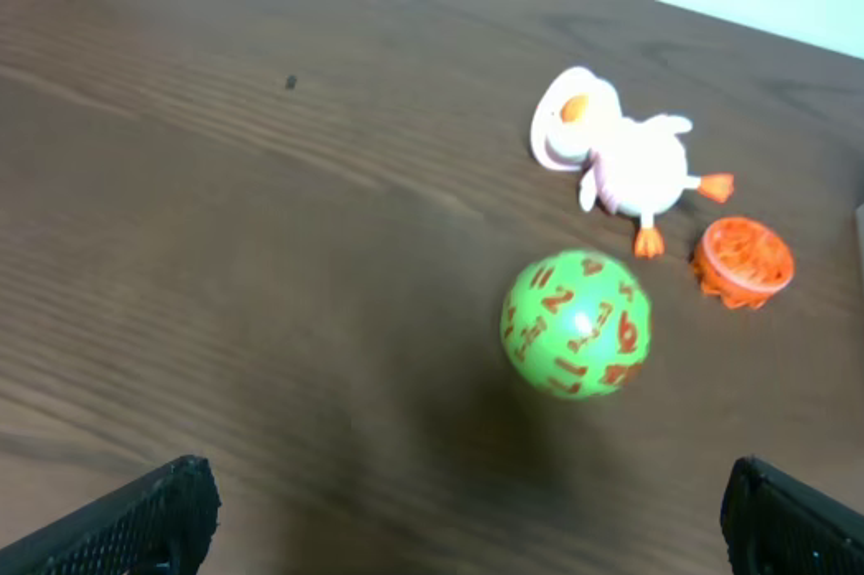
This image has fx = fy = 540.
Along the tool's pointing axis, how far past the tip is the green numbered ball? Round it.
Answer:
~12cm
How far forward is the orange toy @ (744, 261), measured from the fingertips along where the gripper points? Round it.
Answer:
~20cm
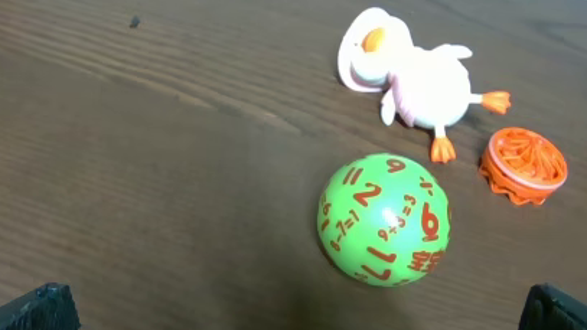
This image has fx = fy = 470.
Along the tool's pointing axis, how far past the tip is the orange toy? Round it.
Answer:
~19cm
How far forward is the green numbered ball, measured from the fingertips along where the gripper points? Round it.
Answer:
~11cm
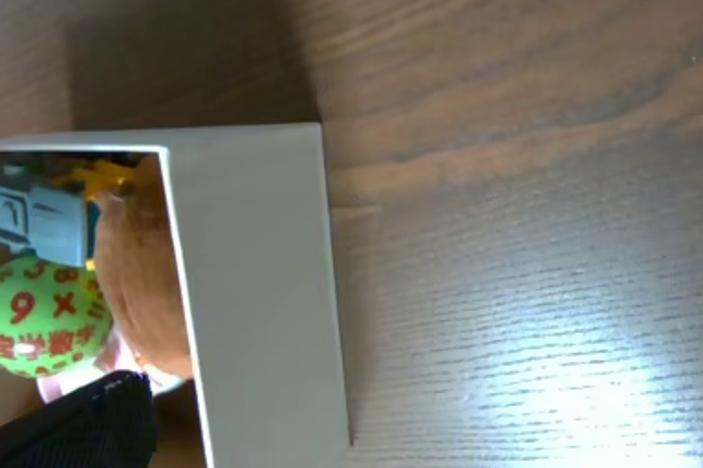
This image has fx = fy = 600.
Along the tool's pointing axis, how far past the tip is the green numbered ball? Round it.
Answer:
~17cm
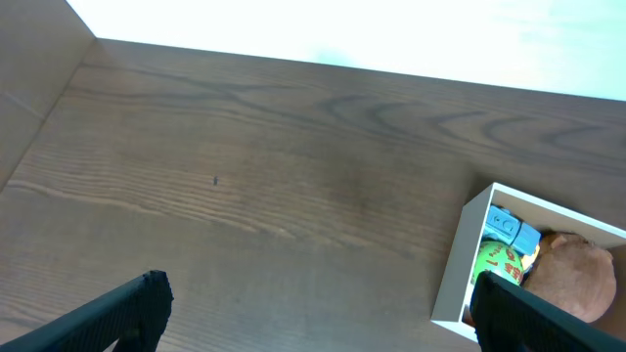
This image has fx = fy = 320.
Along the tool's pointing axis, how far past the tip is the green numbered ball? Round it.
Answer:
~23cm
